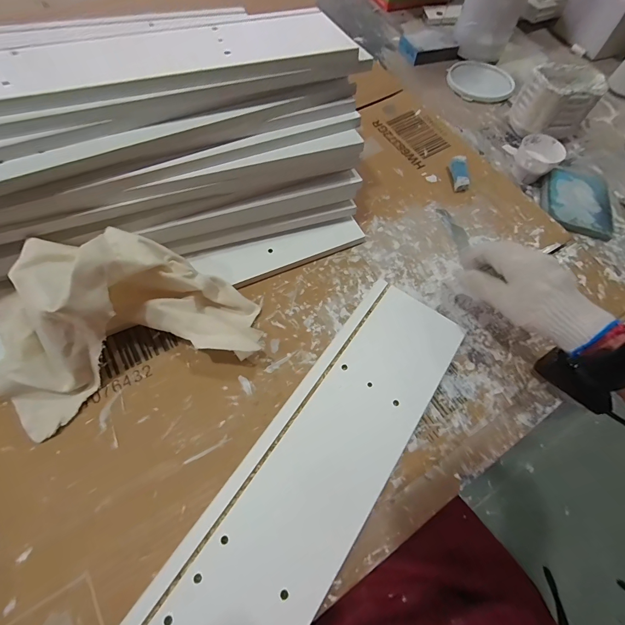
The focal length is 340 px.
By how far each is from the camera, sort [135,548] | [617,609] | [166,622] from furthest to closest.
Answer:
[617,609]
[135,548]
[166,622]

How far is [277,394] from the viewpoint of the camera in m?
0.359

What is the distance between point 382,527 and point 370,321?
0.672ft

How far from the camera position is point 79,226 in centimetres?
33.4

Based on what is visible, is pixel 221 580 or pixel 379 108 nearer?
pixel 221 580

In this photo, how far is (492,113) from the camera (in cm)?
62.3

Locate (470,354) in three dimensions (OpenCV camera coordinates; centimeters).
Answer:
(18.4, 4.9, 39.2)

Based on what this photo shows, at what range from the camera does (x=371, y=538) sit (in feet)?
1.012

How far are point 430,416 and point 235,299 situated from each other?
250 millimetres

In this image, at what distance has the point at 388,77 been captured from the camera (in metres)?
0.629

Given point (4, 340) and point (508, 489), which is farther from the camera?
point (508, 489)

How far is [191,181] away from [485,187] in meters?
0.426

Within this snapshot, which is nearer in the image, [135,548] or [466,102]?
[135,548]

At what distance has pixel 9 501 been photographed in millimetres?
302

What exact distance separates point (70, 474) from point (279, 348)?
22.8cm

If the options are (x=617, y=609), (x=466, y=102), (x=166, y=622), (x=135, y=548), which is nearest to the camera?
(x=166, y=622)

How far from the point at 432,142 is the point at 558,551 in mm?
1225

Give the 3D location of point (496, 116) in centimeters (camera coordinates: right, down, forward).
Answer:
(33.5, -35.7, 61.6)

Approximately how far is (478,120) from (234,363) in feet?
2.018

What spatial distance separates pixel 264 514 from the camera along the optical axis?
0.301 meters

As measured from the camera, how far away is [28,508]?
29.8 cm

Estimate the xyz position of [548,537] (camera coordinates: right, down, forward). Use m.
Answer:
(0.724, 0.691, 1.035)

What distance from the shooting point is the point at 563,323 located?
311mm
